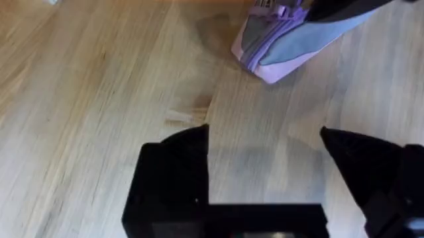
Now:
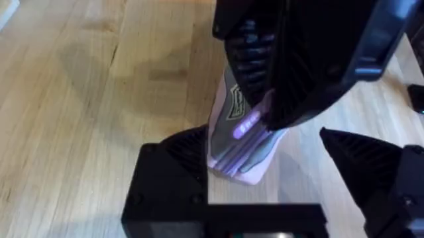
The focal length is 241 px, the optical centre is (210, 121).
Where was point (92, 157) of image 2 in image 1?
[160, 43]
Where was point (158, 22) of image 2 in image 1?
out of view
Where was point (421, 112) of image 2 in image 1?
out of view
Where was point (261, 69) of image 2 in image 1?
out of view
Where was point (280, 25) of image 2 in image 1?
out of view
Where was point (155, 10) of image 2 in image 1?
out of view
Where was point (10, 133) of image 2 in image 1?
[107, 14]
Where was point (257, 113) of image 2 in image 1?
[284, 8]
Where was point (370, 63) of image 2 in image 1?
moved
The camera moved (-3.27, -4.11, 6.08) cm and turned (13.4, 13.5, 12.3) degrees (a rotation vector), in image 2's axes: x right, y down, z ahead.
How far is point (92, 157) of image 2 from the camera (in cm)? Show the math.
In image 1: (160, 43)
Lens distortion: small
With the camera's turn undone = (160, 43) rotated by (-13.4, -13.5, -12.3) degrees = (90, 117)
Disparity in y = 117 - 157 = -40 px
Pixels from centre = 117 - 121 = -4 px
Depth = (focal length · move down - pixels from centre · move ahead) / disparity = (241 · (-4.11) - (-4) · 6.08) / (-40) = (-990.51 - (-24.32)) / (-40) = -966.19 / (-40) = 24.2 cm
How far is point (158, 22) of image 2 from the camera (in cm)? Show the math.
In image 1: out of view, so can't triangulate
Depth ≈ 32.6 cm
